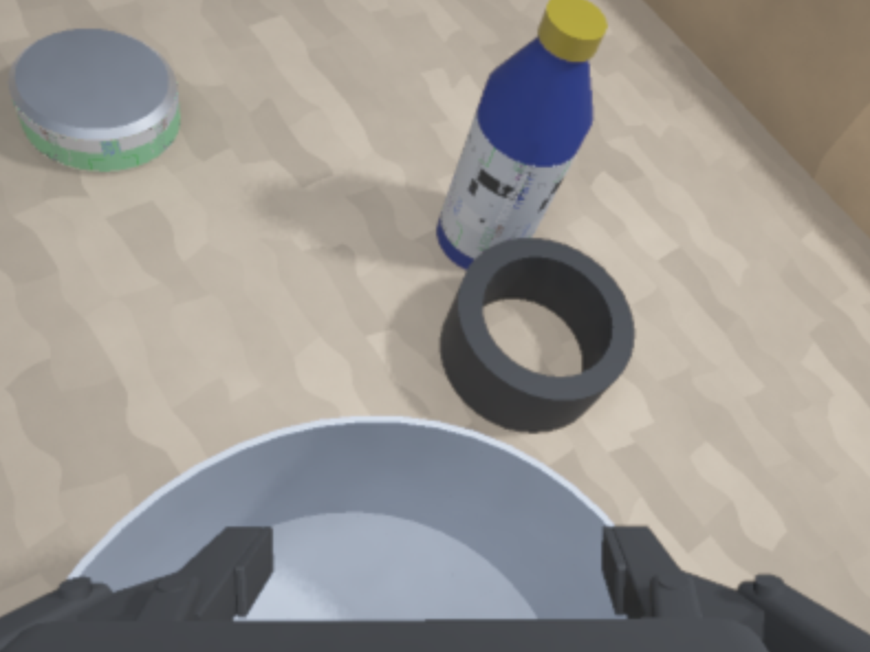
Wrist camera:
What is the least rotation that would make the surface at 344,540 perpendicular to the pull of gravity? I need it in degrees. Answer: 0
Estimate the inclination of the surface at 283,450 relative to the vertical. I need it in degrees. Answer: 0
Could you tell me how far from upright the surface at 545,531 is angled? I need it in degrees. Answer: 0
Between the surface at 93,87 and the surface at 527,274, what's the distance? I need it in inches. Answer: 10.4
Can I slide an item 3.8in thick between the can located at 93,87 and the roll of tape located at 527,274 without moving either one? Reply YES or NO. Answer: YES
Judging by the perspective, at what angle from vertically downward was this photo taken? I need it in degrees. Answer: 32
